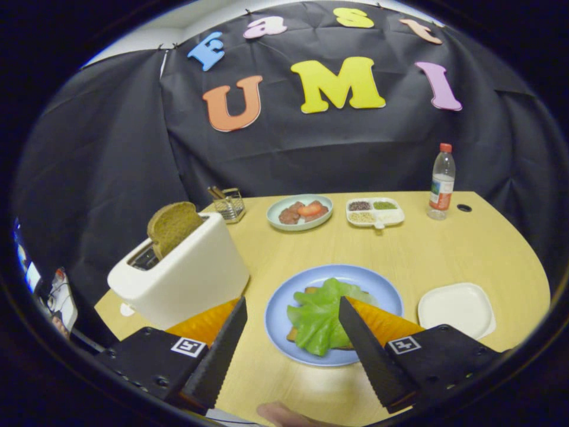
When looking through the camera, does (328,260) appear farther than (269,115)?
No

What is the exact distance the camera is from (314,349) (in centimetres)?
16.8

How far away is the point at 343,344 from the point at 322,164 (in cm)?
74.0

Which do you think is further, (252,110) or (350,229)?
(252,110)

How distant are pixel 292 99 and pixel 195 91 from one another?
548mm

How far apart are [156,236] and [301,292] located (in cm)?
24.2

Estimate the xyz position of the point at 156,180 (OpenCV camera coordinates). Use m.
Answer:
(-0.662, -0.196, 0.807)

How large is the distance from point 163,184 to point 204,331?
1.00m

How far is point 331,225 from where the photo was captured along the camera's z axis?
0.50m

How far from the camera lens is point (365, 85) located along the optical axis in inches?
21.73

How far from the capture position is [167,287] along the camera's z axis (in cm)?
17.5

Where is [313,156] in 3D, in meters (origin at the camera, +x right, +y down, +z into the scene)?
(0.118, -0.277, 0.766)

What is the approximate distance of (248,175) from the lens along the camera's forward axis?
0.87 metres

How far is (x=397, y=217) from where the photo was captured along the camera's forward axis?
0.44 metres

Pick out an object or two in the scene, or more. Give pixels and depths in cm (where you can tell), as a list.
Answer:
- person (278, 414)
- green lettuce leaf (322, 314): 21.2 cm
- water bottle (441, 181)
- blue plate (373, 284): 26.8 cm
- white toaster (180, 273): 20.0 cm
- small glass holder (228, 203)

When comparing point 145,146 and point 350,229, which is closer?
point 350,229

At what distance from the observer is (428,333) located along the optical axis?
5.4 cm

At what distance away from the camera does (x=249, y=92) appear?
687mm
